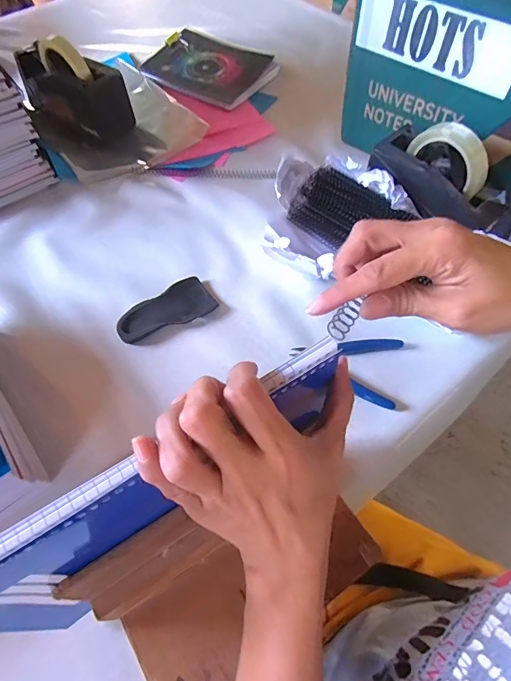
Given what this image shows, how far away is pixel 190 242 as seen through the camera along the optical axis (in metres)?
0.57

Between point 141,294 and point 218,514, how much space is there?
37.1 centimetres

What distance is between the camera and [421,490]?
1.15 m

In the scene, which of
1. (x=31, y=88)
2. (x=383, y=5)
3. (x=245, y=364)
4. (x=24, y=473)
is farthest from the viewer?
(x=31, y=88)

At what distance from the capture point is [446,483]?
1.15 meters

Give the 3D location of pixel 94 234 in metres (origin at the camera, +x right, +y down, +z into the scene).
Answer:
(-0.229, -0.150, 0.579)

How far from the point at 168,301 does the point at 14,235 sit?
0.878 feet

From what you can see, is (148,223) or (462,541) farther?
(462,541)

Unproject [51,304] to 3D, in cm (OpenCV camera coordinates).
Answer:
(-26.2, -4.6, 52.1)

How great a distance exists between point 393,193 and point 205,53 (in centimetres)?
51.2

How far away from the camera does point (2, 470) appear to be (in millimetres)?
361

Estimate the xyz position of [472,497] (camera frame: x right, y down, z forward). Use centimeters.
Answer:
(60.5, 43.8, 113.2)

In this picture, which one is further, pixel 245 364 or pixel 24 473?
pixel 24 473

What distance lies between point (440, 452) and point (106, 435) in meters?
1.05

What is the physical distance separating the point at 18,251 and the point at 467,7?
2.026ft

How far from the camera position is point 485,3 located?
42.4 cm

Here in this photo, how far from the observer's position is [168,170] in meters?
0.64

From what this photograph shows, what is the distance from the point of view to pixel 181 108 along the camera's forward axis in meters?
0.68

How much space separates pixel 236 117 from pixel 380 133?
250 millimetres

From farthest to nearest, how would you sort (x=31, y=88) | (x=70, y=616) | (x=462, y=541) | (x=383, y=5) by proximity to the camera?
1. (x=462, y=541)
2. (x=31, y=88)
3. (x=383, y=5)
4. (x=70, y=616)

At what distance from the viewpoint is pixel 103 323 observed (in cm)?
50.3

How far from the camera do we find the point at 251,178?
616 millimetres

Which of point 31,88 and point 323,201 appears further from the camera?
point 31,88
